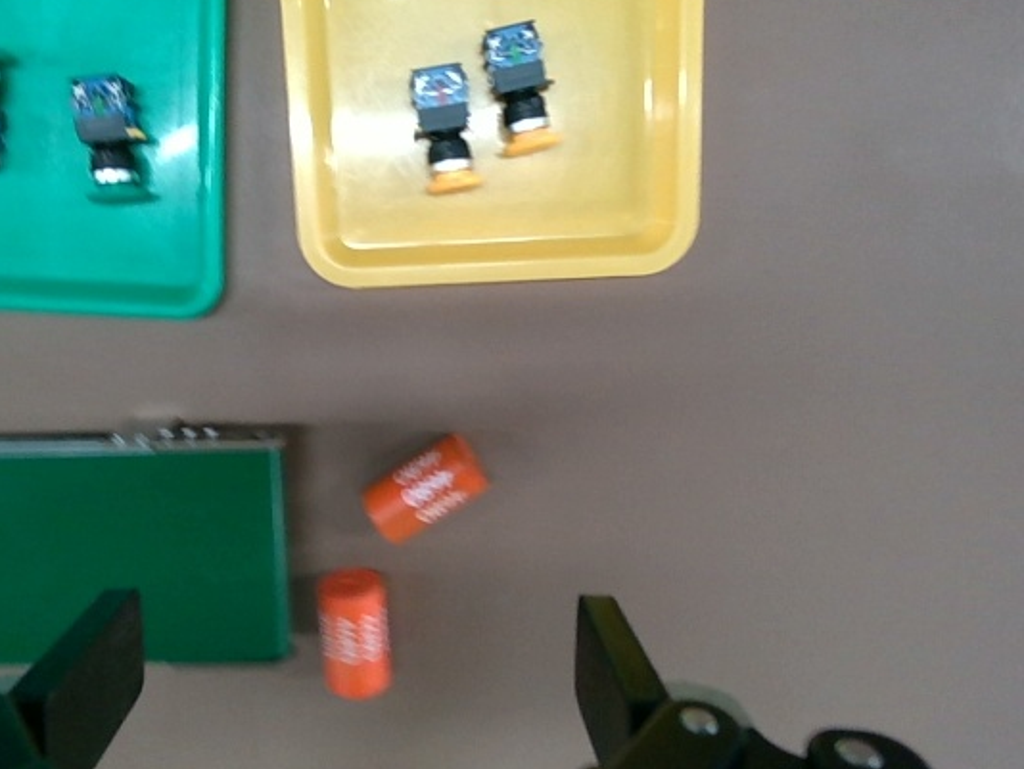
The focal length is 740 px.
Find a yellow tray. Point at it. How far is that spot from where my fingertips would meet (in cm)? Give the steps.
Where the fingertips would meet: pixel (366, 612), depth: about 16.4 cm
Yellow tray: pixel (488, 242), depth: about 51.8 cm
Ahead = object depth - fingertip depth = 51.8 - 16.4 = 35.4 cm
Right of the fingertips: about 6.1 cm
Down from the fingertips: about -12.9 cm
Distance = sqrt(ahead^2 + right^2 + down^2) = sqrt(35.4^2 + 6.1^2 + (-12.9)^2) = 38.2 cm
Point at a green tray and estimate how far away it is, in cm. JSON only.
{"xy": [27, 254], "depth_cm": 51.4}
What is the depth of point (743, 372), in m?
0.539
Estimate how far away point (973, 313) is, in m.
0.533
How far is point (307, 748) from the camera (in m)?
0.593
